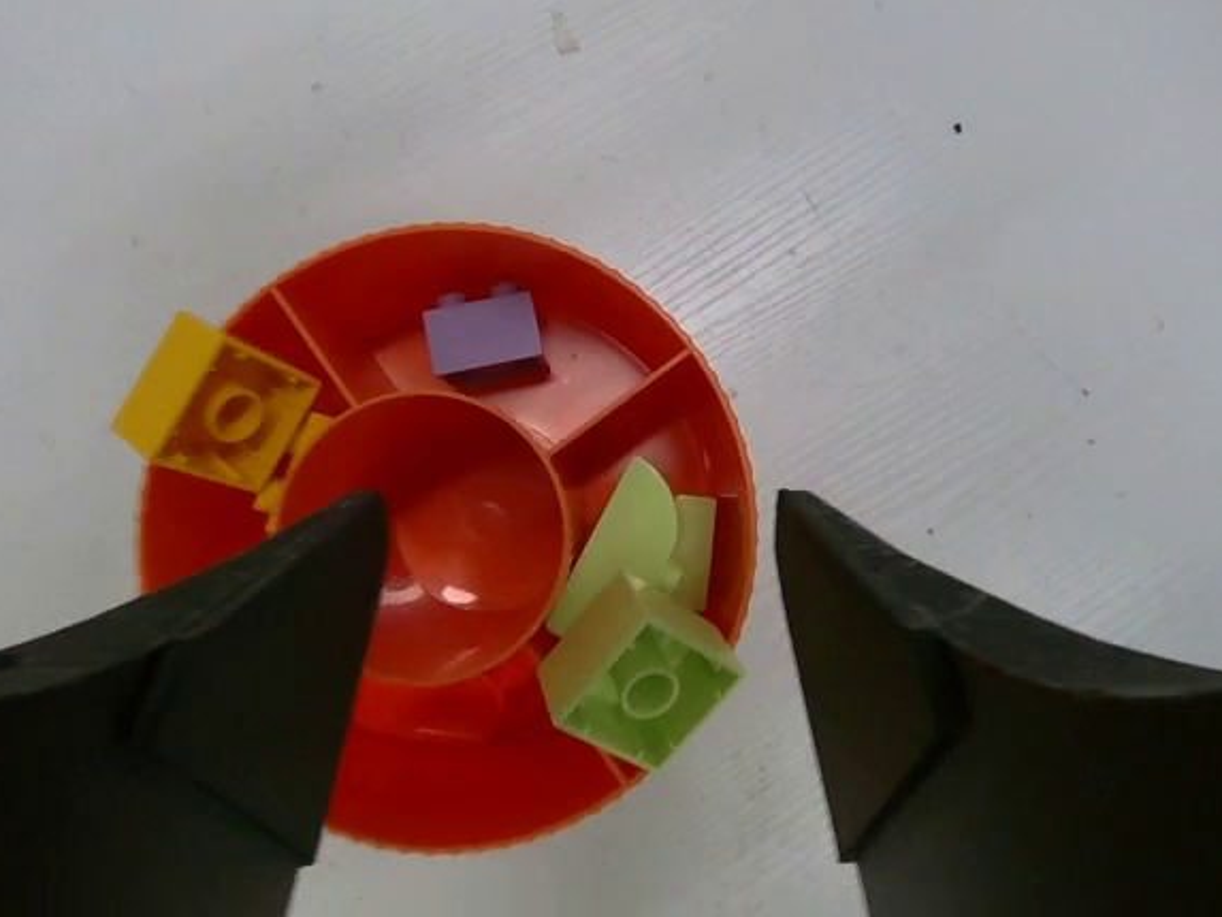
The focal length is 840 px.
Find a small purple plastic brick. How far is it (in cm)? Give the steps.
Pixel: (485, 340)
Edges: (428, 343), (536, 325)
Apparent span = sqrt((536 - 428)**2 + (343 - 325)**2) = 109 px
Real span ~ 3.1 cm
Depth = focal length * real span / apparent span = 840 * 3.1 / 109 = 23.9 cm
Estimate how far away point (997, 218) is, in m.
0.300
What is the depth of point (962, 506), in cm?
29.1
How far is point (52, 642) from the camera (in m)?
0.083
